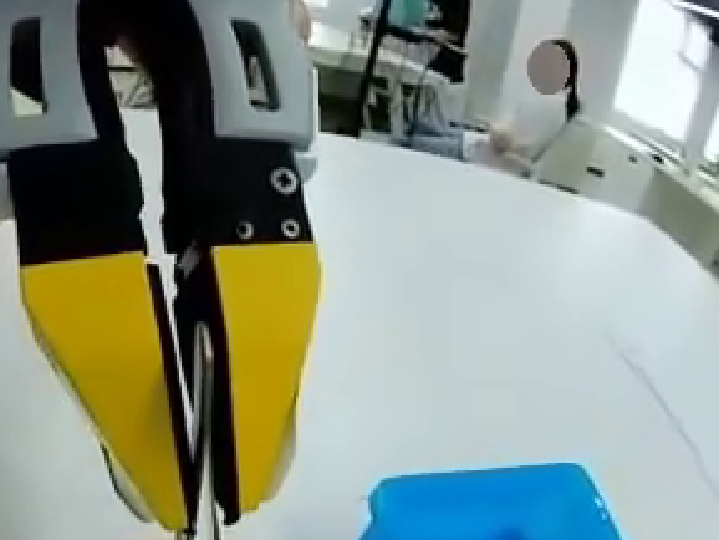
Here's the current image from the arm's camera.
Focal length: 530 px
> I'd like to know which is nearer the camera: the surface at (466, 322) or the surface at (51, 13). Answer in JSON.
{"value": "surface at (51, 13)"}
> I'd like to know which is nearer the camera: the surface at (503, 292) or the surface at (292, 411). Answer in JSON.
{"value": "surface at (292, 411)"}
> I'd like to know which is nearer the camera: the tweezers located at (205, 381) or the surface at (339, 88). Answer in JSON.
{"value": "tweezers located at (205, 381)"}
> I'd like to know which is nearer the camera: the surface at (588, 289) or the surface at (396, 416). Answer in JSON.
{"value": "surface at (396, 416)"}
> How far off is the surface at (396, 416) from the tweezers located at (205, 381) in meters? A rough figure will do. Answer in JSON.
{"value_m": 0.24}
